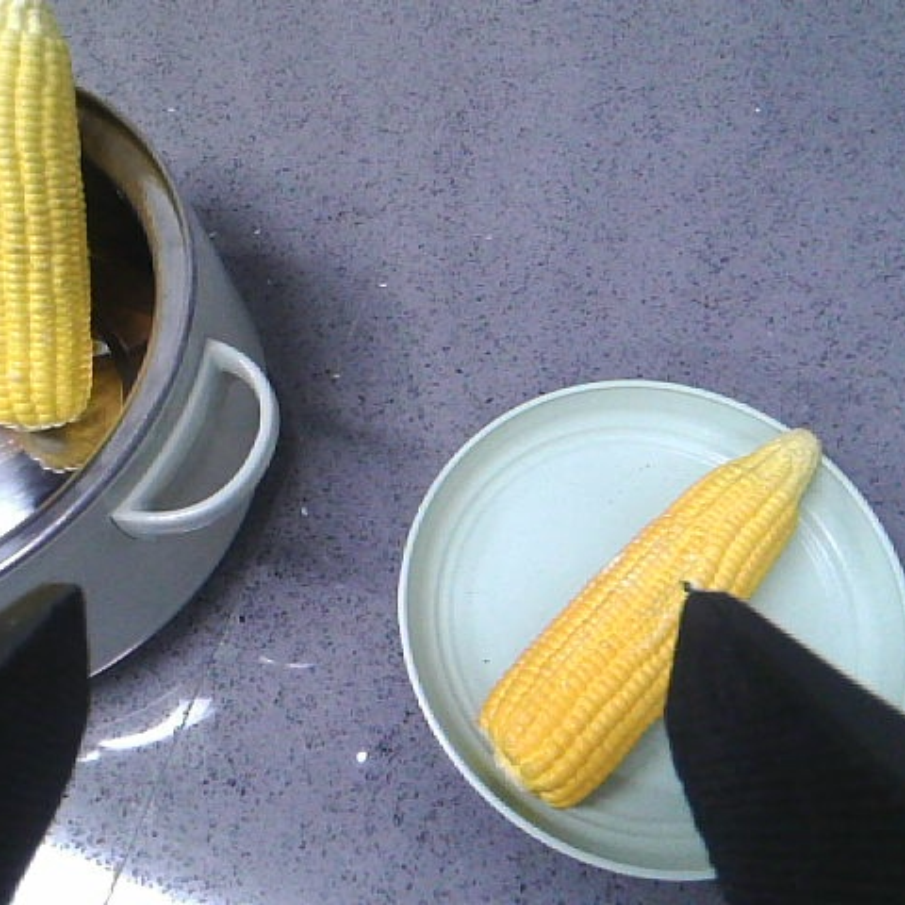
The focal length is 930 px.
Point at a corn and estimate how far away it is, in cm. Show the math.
Position in the image: (579, 698)
Edge pixels: (511, 777), (810, 432)
Span in the image = sqrt((810 - 511)^2 + (777 - 432)^2) = 457 px
Physical span: about 18.0 cm
Distance from the camera = focal length * physical span / span in the image = 930 * 18.0 / 457 = 36.6 cm
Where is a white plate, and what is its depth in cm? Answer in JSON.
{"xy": [542, 498], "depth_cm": 41.0}
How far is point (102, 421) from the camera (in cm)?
40.8
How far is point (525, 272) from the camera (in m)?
0.476
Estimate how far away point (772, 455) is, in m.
0.372
